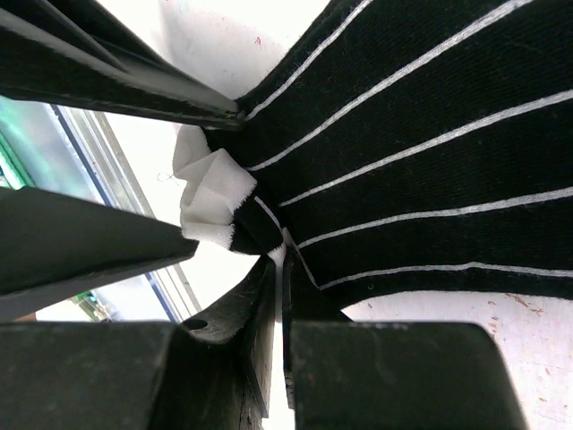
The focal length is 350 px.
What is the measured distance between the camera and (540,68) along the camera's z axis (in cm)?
6.3

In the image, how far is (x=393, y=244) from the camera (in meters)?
0.105

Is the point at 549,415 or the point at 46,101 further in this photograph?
the point at 549,415

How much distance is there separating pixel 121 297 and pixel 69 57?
497 millimetres

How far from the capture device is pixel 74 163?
1.013 ft

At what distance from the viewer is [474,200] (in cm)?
8.2

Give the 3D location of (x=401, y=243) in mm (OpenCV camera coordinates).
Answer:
(31, 9, 103)

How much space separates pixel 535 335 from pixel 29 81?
0.133m

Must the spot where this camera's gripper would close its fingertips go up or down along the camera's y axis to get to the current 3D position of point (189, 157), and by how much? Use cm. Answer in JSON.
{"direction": "up", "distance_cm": 4.0}

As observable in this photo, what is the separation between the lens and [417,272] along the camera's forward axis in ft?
0.338

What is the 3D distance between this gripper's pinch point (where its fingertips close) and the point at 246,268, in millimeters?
48

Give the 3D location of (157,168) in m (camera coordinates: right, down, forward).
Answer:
(-0.081, -0.026, 0.208)

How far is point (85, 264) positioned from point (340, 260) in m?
0.082

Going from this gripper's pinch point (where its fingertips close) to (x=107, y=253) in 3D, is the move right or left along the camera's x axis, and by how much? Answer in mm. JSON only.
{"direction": "left", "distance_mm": 55}

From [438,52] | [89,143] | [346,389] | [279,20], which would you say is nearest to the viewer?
[346,389]

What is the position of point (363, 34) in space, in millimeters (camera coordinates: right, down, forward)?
(16, -41, 81)

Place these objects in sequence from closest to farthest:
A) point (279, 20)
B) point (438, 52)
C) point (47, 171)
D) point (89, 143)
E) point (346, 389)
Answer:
point (346, 389) < point (438, 52) < point (279, 20) < point (89, 143) < point (47, 171)

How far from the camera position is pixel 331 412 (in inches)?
1.15

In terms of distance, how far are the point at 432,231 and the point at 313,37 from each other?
2.35 inches

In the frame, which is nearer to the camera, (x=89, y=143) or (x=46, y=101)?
(x=46, y=101)

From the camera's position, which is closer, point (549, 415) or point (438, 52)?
point (438, 52)

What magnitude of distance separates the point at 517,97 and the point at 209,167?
95 millimetres

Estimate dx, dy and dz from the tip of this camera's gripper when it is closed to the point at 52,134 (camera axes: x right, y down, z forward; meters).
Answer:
(-0.213, -0.089, 0.166)

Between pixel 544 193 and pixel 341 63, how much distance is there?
55 millimetres

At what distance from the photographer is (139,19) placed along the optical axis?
14.7 centimetres

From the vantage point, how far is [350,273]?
12.3cm

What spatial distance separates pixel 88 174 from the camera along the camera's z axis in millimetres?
298
